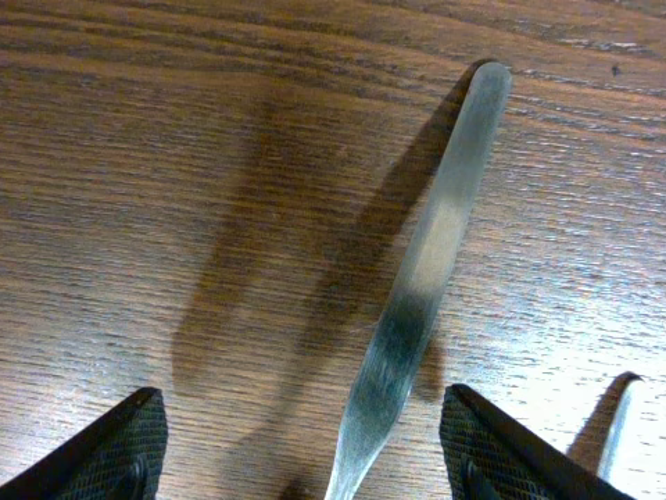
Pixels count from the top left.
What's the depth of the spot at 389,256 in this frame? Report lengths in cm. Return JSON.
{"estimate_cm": 9.2}
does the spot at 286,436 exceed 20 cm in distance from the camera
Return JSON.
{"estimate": false}
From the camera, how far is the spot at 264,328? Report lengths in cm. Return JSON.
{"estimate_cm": 9.7}
